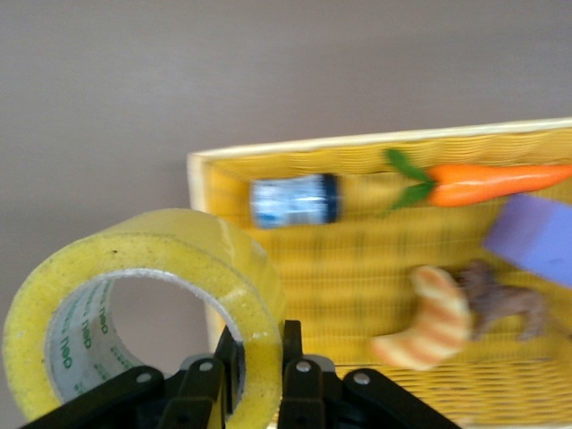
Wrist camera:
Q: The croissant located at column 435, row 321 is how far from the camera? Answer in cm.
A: approx. 34.5 cm
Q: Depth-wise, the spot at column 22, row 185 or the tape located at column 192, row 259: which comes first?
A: the tape located at column 192, row 259
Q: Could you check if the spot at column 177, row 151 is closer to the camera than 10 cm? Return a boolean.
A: false
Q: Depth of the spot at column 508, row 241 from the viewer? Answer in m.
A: approx. 0.318 m
